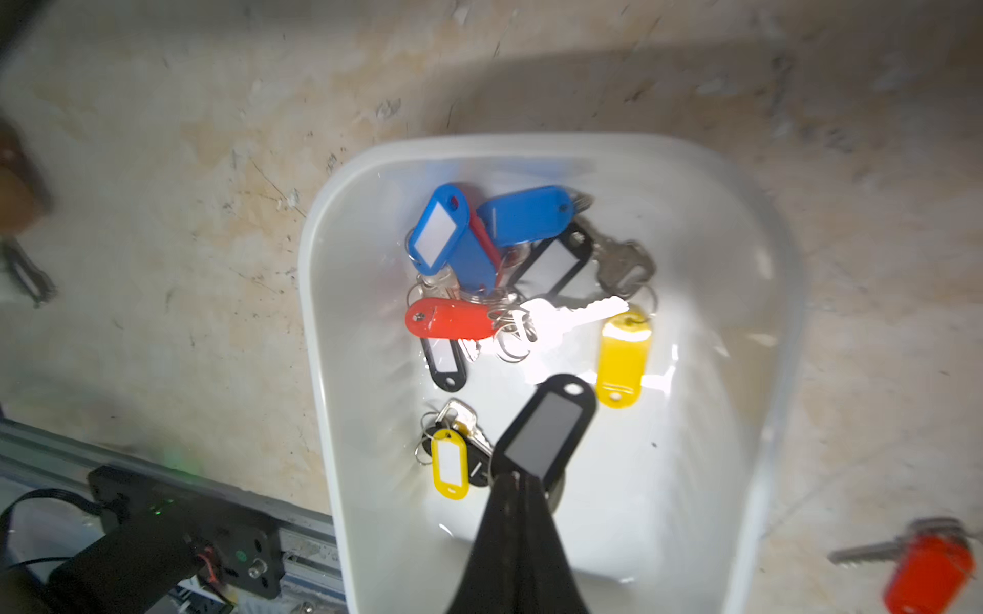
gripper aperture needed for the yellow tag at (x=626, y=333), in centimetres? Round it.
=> 2 centimetres
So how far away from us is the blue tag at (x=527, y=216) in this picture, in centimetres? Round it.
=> 15 centimetres
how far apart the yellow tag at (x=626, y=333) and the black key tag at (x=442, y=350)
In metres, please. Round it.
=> 0.09 metres
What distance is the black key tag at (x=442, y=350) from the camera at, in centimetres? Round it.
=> 18 centimetres
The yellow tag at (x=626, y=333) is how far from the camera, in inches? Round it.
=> 6 inches
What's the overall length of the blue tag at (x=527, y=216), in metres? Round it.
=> 0.04 metres
